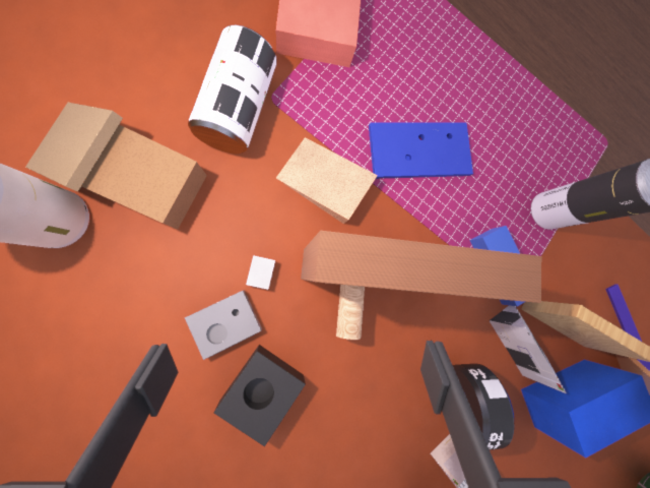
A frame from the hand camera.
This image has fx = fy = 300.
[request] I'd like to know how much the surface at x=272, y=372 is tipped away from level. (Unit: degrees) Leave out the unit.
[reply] 0
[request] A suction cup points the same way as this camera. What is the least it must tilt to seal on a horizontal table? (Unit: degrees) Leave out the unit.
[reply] 10
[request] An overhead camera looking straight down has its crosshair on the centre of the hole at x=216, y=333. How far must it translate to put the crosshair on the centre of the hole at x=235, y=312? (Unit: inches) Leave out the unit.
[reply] 1
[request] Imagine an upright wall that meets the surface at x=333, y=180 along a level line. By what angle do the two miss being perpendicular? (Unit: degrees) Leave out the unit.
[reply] 16
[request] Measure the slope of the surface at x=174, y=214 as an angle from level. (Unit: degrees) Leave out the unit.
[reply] 89
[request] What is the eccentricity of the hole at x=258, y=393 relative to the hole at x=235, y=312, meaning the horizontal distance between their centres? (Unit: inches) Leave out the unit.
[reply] 3
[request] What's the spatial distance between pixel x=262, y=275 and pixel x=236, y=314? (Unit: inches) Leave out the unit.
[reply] 2
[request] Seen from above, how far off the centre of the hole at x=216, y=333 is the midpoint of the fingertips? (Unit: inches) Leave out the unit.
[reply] 3
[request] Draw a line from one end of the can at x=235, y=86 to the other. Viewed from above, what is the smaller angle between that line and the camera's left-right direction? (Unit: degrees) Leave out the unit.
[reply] 74
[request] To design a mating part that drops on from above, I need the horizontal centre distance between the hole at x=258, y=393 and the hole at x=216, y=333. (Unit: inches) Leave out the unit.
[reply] 3
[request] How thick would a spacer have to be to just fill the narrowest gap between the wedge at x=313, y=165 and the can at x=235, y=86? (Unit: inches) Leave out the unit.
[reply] 2
